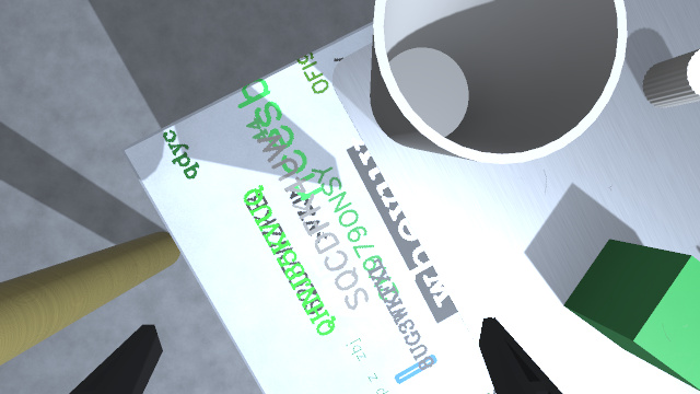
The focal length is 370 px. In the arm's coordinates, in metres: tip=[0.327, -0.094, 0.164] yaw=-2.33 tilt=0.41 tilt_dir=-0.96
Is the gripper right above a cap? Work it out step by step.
Cap: pixel (674, 81)
Spot straight below the gripper: (318, 277)
Error right in the picture ≈ 0.182 m
Error up in the picture ≈ 0.097 m
Picture right, in the arm's axes = (cos(yaw), sin(yaw)) = (cos(-2.33), sin(-2.33)) = (-0.688, -0.725)
Picture up, in the arm's axes = (-sin(yaw), cos(yaw)) = (0.725, -0.688)
Move = error right · picture right + error up · picture up = 0.182 · (-0.688, -0.725) + 0.097 · (0.725, -0.688) = (-0.055, -0.199) m
Goal = tip + move = (0.327, -0.094) + (-0.055, -0.199) = (0.272, -0.293) m
Distance to move = √((-0.055)² + (-0.199)²) = 0.206 m
Lined up (within 0.02 m)? 0.206 ≥ 0.02, so no
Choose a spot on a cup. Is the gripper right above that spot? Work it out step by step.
Cup: pixel (493, 73)
Spot straight below the gripper: (318, 277)
Error right in the picture ≈ 0.083 m
Error up in the picture ≈ 0.098 m
Picture right, in the arm's axes = (cos(yaw), sin(yaw)) = (cos(-2.33), sin(-2.33)) = (-0.688, -0.725)
Picture up, in the arm's axes = (-sin(yaw), cos(yaw)) = (0.725, -0.688)
Move = error right · picture right + error up · picture up = 0.083 · (-0.688, -0.725) + 0.098 · (0.725, -0.688) = (0.014, -0.128) m
Goal = tip + move = (0.327, -0.094) + (0.014, -0.128) = (0.341, -0.222) m
Distance to move = √(0.014² + (-0.128)²) = 0.129 m
Lined up (within 0.02 m)? 0.129 ≥ 0.02, so no
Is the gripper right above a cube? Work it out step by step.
Cube: pixel (645, 305)
Spot straight below the gripper: (318, 277)
Error right in the picture ≈ 0.146 m
Error up in the picture ≈ -0.009 m
Picture right, in the arm's axes = (cos(yaw), sin(yaw)) = (cos(-2.33), sin(-2.33)) = (-0.688, -0.725)
Picture up, in the arm's axes = (-sin(yaw), cos(yaw)) = (0.725, -0.688)
Move = error right · picture right + error up · picture up = 0.146 · (-0.688, -0.725) + (-0.009) · (0.725, -0.688) = (-0.107, -0.100) m
Goal = tip + move = (0.327, -0.094) + (-0.107, -0.100) = (0.220, -0.194) m
Distance to move = √((-0.107)² + (-0.100)²) = 0.146 m
Lined up (within 0.02 m)? 0.146 ≥ 0.02, so no
